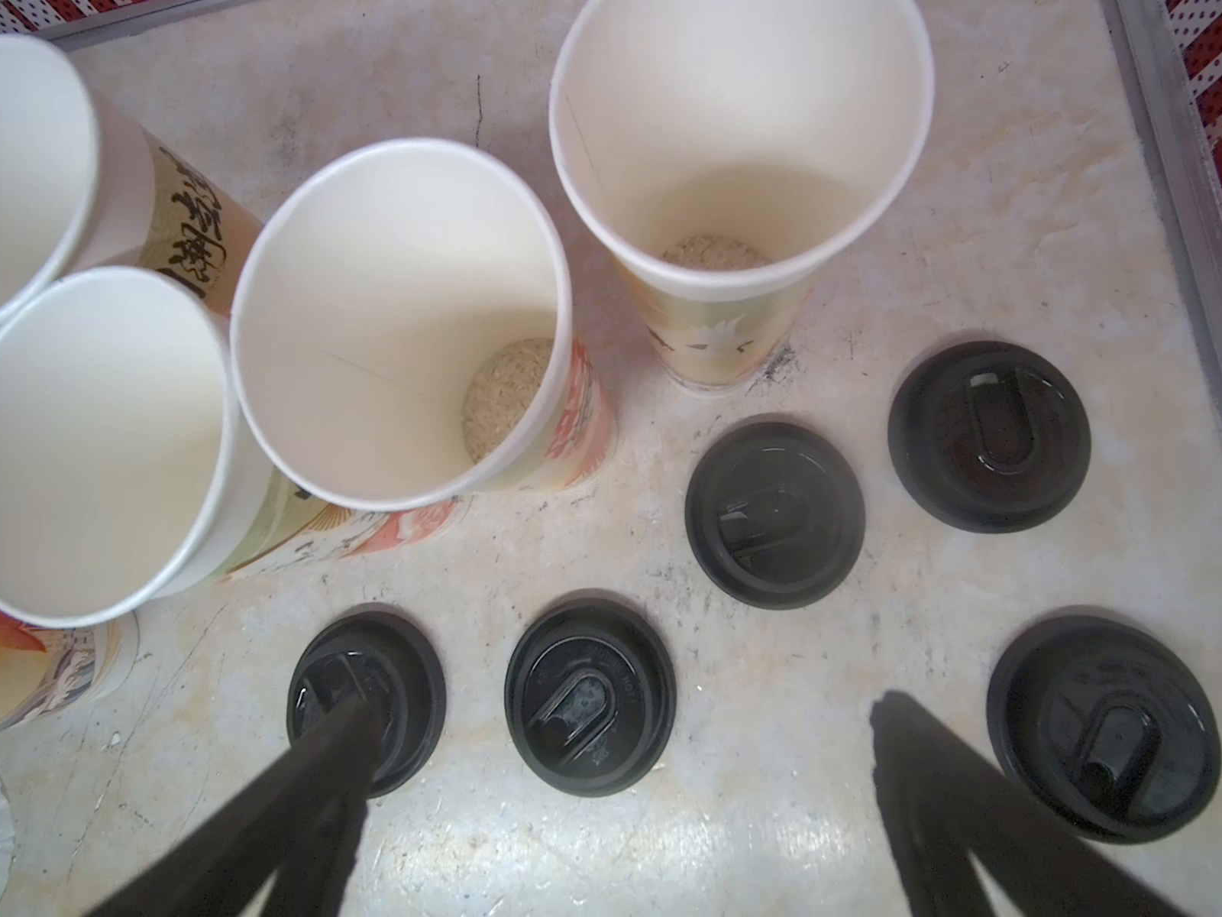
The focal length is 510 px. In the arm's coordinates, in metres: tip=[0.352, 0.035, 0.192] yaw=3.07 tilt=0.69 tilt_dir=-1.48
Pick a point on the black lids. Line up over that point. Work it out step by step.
Black lids: pixel (775, 513)
Spot straight below the gripper: (667, 630)
Offset right in the image ≈ 0.055 m
Offset up in the image ≈ 0.056 m
Image right, in the arm's axes = (cos(yaw), sin(yaw)) = (cos(3.07), sin(3.07)) = (-0.997, 0.072)
Image up, in the arm's axes = (-sin(yaw), cos(yaw)) = (-0.072, -0.997)
Move = offset right * image right + offset up * image up = 0.055 * (-0.997, 0.072) + 0.056 * (-0.072, -0.997) = (-0.059, -0.052) m
Goal = tip + move = (0.352, 0.035) + (-0.059, -0.052) = (0.293, -0.017) m
Distance to move = sqrt((-0.059)^2 + (-0.052)^2) = 0.079 m
Lined up before moving (within 0.02 m)? 0.079 >= 0.02, so no
